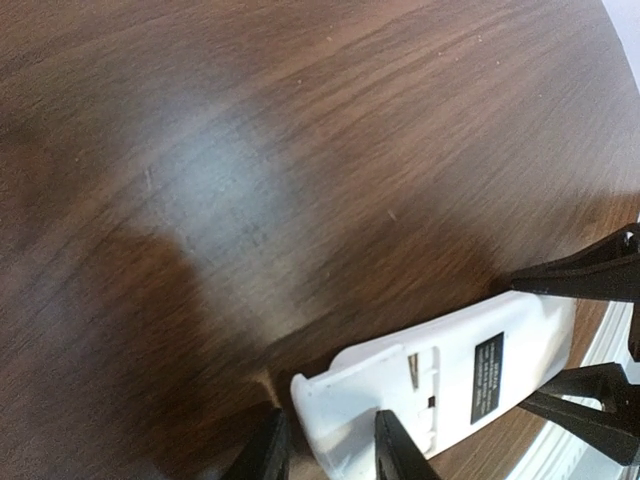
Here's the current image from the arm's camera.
Is the spot at pixel <616, 236> at less than 20 centimetres from the camera? Yes.
What depth would a depth sensor at the camera report for the spot at pixel <62, 172>? 7.1 centimetres.
How far does the spot at pixel <463, 330> lie from the point of view of this shot? 10.6 centimetres.
what depth is the spot at pixel <343, 290> at 10.9 centimetres.
I need to know which is nearer the camera, the spot at pixel <432, 176> or the spot at pixel <228, 418>. The spot at pixel <228, 418>.
